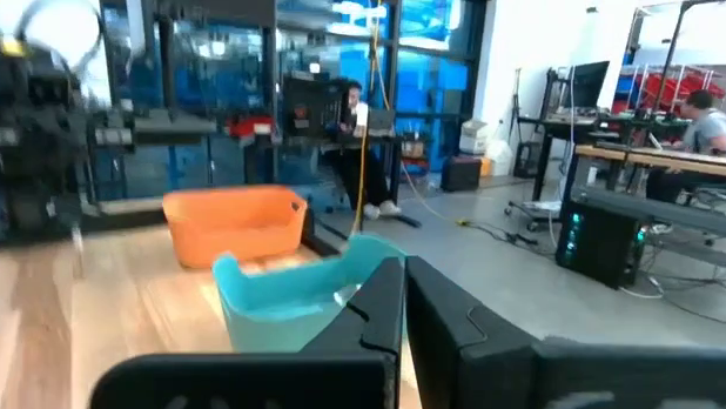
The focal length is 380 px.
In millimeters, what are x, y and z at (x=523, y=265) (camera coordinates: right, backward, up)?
(1155, -2718, -436)

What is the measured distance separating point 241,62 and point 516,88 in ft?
12.442

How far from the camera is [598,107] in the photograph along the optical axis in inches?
127.10

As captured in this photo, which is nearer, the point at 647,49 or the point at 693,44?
the point at 693,44

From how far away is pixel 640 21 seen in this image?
465.6cm

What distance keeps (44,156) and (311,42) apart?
3.970m

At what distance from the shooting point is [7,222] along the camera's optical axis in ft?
1.921

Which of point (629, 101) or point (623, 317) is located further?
point (629, 101)

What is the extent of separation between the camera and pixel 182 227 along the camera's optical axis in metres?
0.516

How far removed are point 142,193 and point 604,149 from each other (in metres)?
3.855

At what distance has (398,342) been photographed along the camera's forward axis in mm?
62

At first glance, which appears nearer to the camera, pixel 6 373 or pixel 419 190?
pixel 6 373

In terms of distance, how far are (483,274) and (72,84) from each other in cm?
245.8

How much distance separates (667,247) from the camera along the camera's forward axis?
8.374 feet

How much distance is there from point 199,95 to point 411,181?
2.363 meters

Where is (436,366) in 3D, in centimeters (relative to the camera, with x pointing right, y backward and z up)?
(1.4, -7.1, -3.0)

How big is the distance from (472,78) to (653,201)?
142.93 inches

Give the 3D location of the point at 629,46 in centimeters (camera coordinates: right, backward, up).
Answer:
(337.3, -475.8, 200.2)

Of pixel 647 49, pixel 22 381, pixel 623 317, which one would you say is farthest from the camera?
pixel 647 49

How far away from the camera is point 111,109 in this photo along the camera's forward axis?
0.524m

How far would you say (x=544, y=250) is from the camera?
2974mm

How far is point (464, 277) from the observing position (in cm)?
247.6

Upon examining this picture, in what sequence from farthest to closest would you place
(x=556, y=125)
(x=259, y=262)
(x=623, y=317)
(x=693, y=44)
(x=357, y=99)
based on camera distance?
1. (x=693, y=44)
2. (x=556, y=125)
3. (x=357, y=99)
4. (x=623, y=317)
5. (x=259, y=262)
